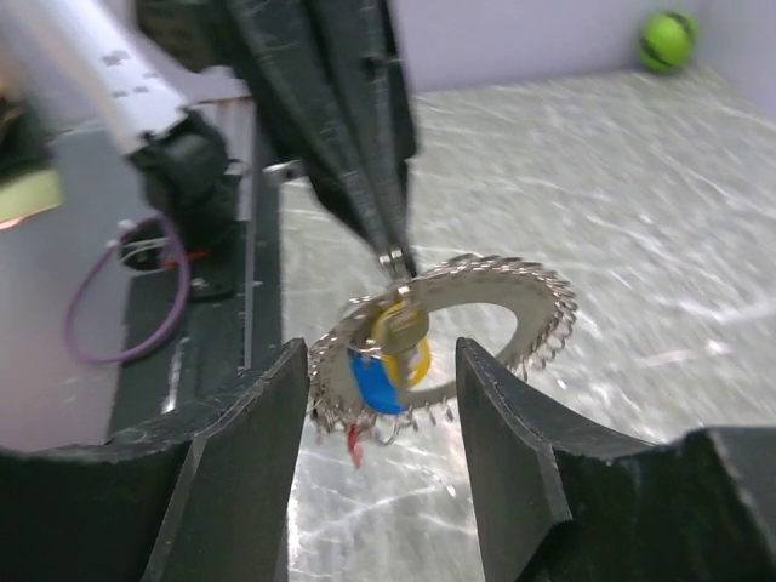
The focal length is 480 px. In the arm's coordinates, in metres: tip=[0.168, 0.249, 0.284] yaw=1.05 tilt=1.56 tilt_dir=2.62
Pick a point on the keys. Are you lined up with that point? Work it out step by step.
Keys: pixel (386, 357)
Where the gripper would land, going straight down: (401, 540)
Offset right in the image ≈ 0.000 m
Offset up in the image ≈ 0.024 m
Image right, in the arm's axes = (cos(yaw), sin(yaw)) = (cos(1.05), sin(1.05)) = (0.498, 0.867)
Image up, in the arm's axes = (-sin(yaw), cos(yaw)) = (-0.867, 0.498)
Move = offset right × image right + offset up × image up = 0.000 × (0.498, 0.867) + 0.024 × (-0.867, 0.498) = (-0.021, 0.012) m
Target = tip + move = (0.168, 0.249) + (-0.021, 0.012) = (0.147, 0.261) m
Length of the move = √((-0.021)² + 0.012²) = 0.024 m
Lined up (within 0.02 m)? 0.024 ≥ 0.02, so no
